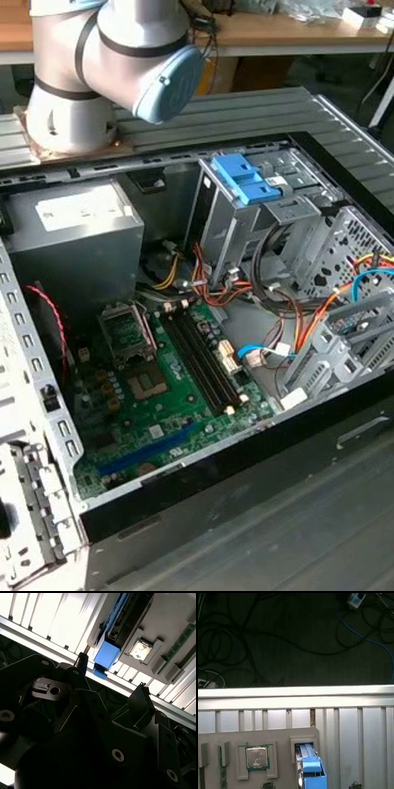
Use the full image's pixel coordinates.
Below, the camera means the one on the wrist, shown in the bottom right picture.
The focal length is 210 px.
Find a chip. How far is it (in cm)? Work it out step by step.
Position in the image: (256, 758)
Endpoints: (256, 747), (258, 769)
Apparent span = sqrt((258 - 256)^2 + (769 - 747)^2) = 22 px
Real span: about 3.5 cm
Distance from the camera = focal length * real span / apparent span = 210 * 3.5 / 22 = 33.4 cm
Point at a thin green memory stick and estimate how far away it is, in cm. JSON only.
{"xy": [222, 775], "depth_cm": 31.9}
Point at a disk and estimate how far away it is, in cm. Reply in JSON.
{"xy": [309, 762], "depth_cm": 19.0}
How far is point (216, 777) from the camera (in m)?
0.336
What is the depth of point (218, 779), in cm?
33.6
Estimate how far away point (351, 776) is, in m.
0.346
